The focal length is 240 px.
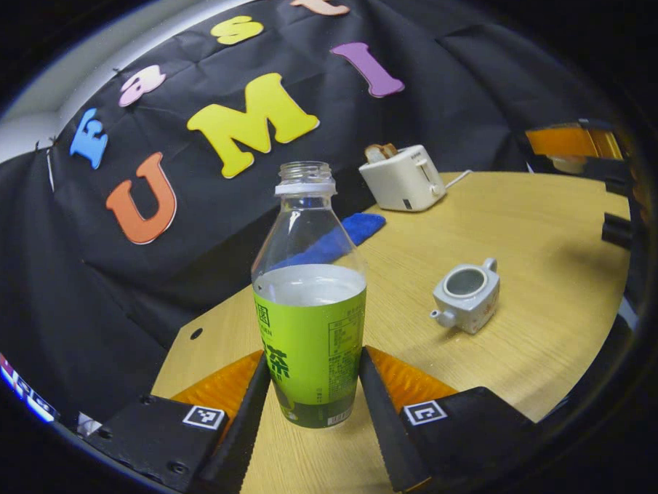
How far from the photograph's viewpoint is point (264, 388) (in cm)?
10.1

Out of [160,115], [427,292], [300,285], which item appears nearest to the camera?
[300,285]

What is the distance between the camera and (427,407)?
0.06 m

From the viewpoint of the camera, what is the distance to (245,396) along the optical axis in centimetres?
8.0

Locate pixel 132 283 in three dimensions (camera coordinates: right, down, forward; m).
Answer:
(-0.685, 0.137, 0.591)

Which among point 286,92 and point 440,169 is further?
point 440,169

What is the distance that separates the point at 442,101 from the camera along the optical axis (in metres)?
0.58

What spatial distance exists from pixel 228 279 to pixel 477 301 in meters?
0.67

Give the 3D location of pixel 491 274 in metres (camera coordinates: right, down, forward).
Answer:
(0.160, 0.028, 0.187)

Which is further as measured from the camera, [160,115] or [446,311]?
[160,115]

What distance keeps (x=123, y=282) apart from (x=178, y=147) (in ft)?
1.87

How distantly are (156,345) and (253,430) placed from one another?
2.857ft

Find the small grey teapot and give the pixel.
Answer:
(467, 295)

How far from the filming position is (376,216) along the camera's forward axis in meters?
0.59

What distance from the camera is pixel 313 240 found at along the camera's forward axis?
0.10 meters

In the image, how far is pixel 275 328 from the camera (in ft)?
0.32

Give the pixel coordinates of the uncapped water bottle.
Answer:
[310,310]

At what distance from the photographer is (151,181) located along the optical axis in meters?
0.55

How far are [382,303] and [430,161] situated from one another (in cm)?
36.9
